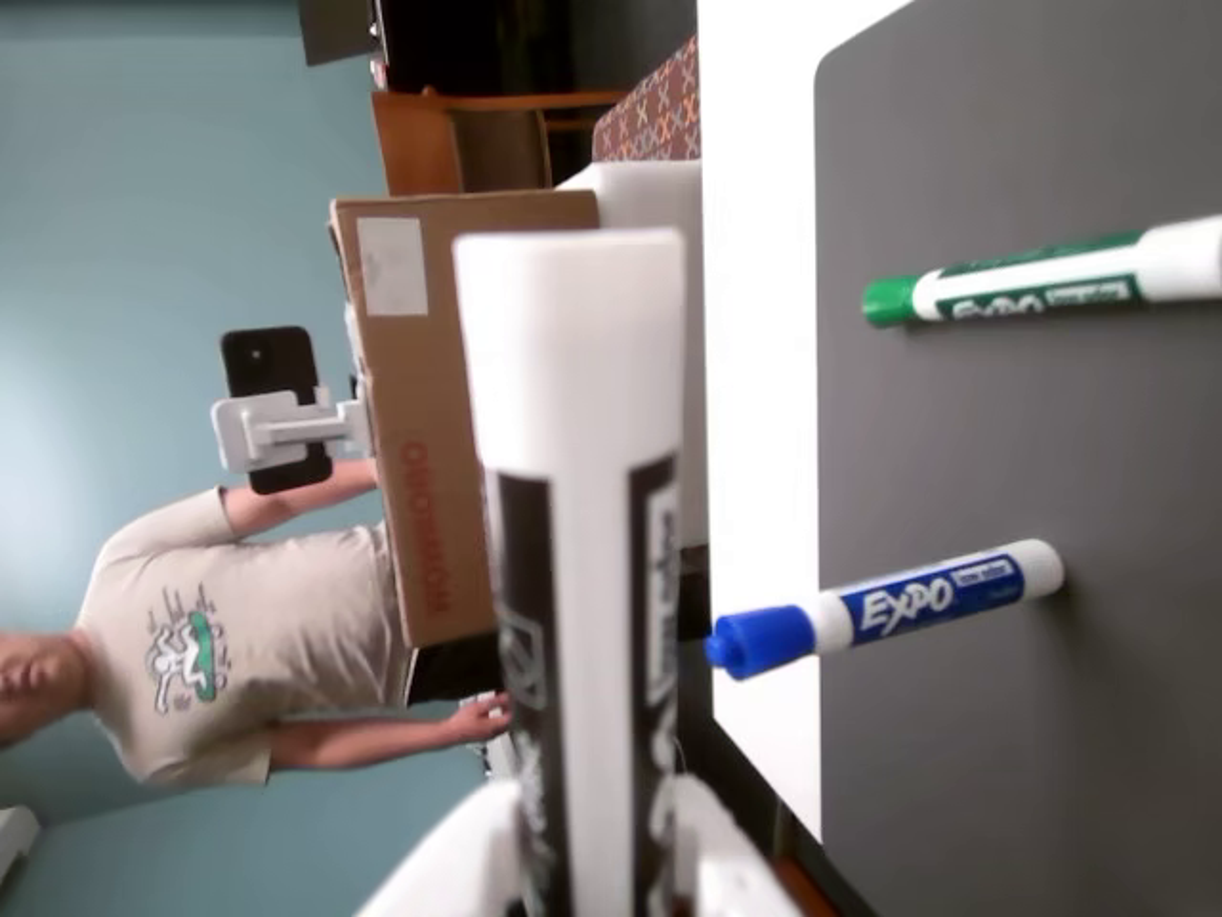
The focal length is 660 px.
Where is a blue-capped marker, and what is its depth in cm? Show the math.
Location: (888, 610)
Opposite edges: (878, 580), (891, 634)
Size in the image = √((891 - 878)² + (634 - 580)²) = 56 px
Physical size ≈ 1.5 cm
Depth = focal length × physical size / size in the image = 660 × 1.5 / 56 = 17.7 cm
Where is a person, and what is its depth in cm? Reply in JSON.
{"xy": [210, 642], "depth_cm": 99.7}
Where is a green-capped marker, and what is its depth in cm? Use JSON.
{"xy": [1039, 281], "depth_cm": 18.5}
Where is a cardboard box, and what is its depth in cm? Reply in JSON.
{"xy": [411, 402], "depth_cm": 58.7}
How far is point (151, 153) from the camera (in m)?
2.32
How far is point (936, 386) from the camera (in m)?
0.24
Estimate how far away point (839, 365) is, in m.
0.29
